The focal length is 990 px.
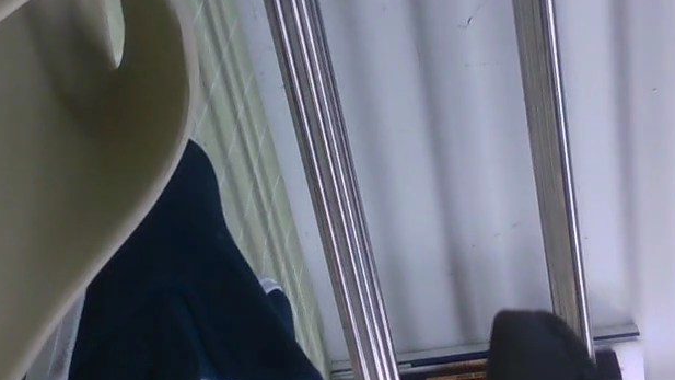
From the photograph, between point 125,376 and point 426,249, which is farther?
point 426,249

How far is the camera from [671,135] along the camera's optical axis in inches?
32.90

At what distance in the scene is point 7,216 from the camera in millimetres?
294

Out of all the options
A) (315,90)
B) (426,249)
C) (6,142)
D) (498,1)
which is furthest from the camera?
(426,249)

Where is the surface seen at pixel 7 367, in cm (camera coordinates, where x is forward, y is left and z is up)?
(25.6, 8.6, -4.7)

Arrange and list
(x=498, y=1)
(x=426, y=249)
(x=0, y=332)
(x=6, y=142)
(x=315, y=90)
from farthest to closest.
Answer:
(x=426, y=249)
(x=498, y=1)
(x=315, y=90)
(x=6, y=142)
(x=0, y=332)

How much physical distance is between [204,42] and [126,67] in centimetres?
30.5

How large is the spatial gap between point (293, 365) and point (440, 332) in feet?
1.939

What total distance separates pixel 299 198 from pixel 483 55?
199 mm

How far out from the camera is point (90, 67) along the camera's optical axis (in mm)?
363

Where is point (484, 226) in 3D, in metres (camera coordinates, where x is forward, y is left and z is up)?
(0.877, -0.127, -0.031)

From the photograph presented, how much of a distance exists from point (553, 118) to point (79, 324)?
1.301 feet

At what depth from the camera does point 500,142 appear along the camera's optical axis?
83.4 cm

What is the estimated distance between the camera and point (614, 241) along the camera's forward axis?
891 millimetres

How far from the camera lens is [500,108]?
818 millimetres

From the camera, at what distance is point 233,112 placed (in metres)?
0.689

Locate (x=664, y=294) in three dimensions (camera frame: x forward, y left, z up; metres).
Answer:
(0.919, -0.292, -0.092)

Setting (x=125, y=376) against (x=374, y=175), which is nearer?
(x=125, y=376)

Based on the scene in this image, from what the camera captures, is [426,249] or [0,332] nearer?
[0,332]

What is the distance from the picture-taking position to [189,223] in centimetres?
38.4

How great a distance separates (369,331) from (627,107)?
30.5cm

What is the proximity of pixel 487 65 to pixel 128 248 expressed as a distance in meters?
0.499

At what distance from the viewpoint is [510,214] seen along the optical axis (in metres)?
0.869
